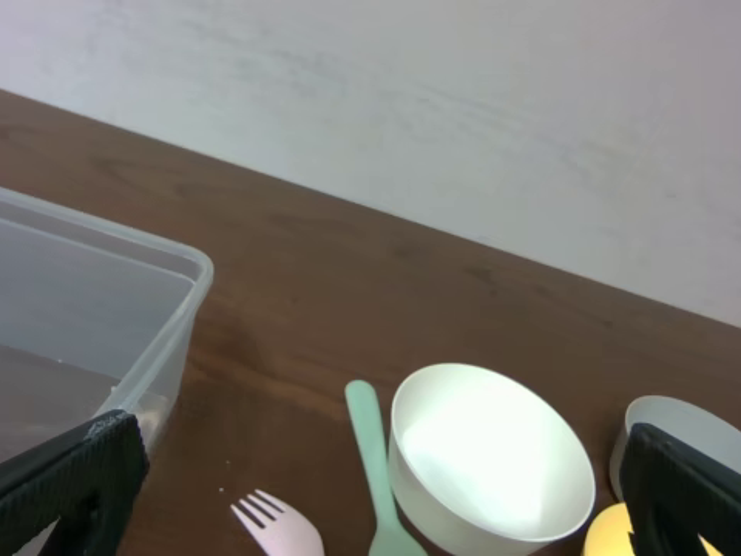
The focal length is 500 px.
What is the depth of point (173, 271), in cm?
27.1
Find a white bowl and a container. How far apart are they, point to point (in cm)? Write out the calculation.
White bowl: at (491, 470), depth ≈ 32.5 cm
Container: at (45, 298), depth ≈ 28.5 cm
Gap in the image plane ≈ 28.8 cm
Depth gap = 32.5 − 28.5 = 4.0 cm
Straight-line distance = √(gap in the image plane² + depth gap²) = √(28.8² + 4.0²) = 29.1 cm
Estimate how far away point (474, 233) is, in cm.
59.7
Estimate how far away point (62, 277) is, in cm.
27.7
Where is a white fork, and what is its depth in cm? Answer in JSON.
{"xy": [281, 530], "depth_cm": 24.4}
